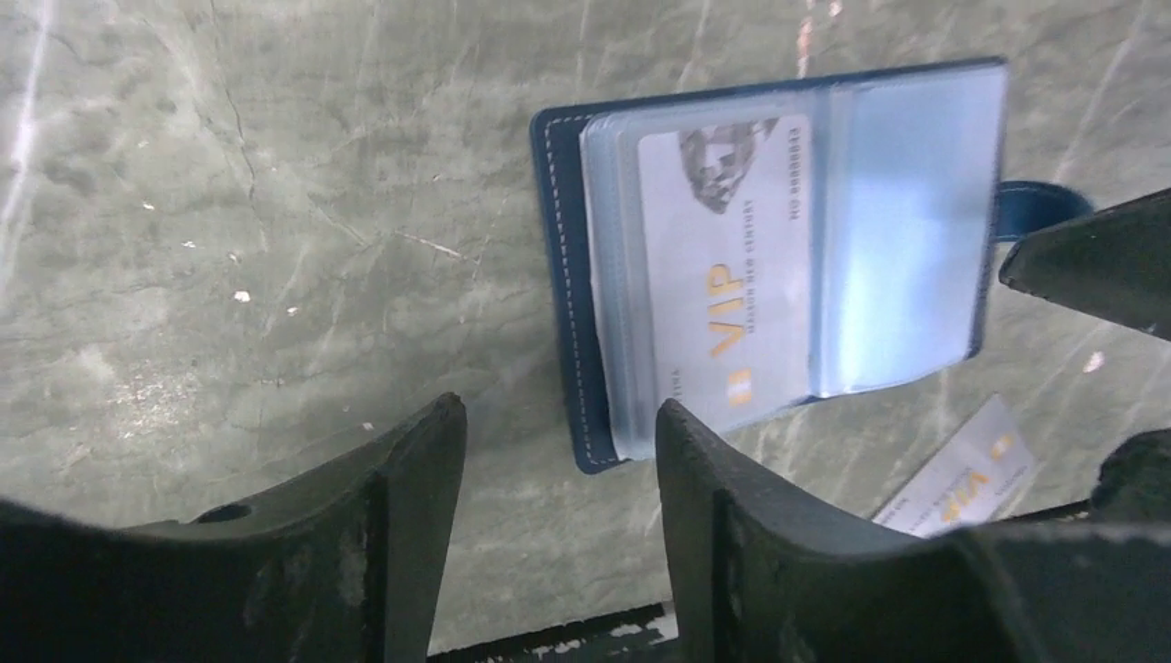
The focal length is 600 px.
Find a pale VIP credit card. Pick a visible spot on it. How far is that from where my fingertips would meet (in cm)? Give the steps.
Where the fingertips would meet: pixel (559, 405), depth ≈ 14.9 cm
Pale VIP credit card: pixel (725, 173), depth ≈ 15.6 cm
Forward = object depth − fingertip depth = 15.6 − 14.9 = 0.7 cm
Right of the fingertips ≈ 4.3 cm
Down from the fingertips ≈ -6.0 cm
Straight-line distance = √(forward² + right² + down²) = √(0.7² + 4.3² + (-6.0)²) = 7.4 cm
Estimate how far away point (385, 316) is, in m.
0.151
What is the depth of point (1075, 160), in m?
0.217
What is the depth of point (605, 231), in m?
0.155
